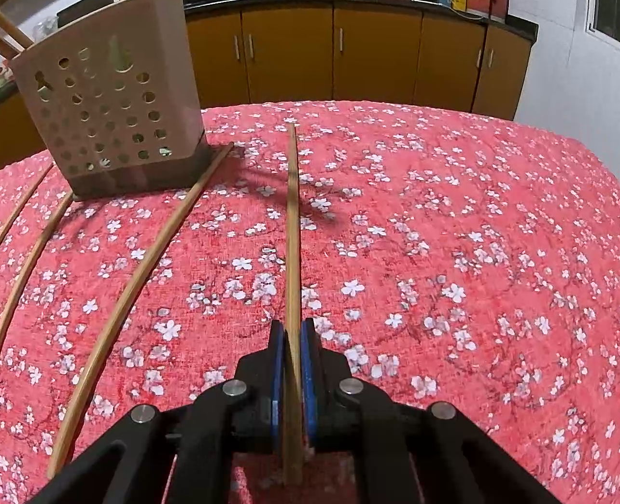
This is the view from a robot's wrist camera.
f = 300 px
Which is further into the scene, the spot at (276, 219) or the spot at (344, 18)? Answer in a sentence.

In this photo, of the spot at (276, 219) and the spot at (344, 18), the more distant one is the spot at (344, 18).

Q: distance between the spot at (263, 94) and the spot at (338, 219) (centimeters)? Answer in a sentence.

A straight line from the spot at (263, 94) to the spot at (338, 219) would be 124.8 cm long.

Which of the two, the spot at (338, 219) or the spot at (222, 280), is further from the camera? Answer in a sentence.

Between the spot at (338, 219) and the spot at (222, 280), the greater distance from the camera belongs to the spot at (338, 219).

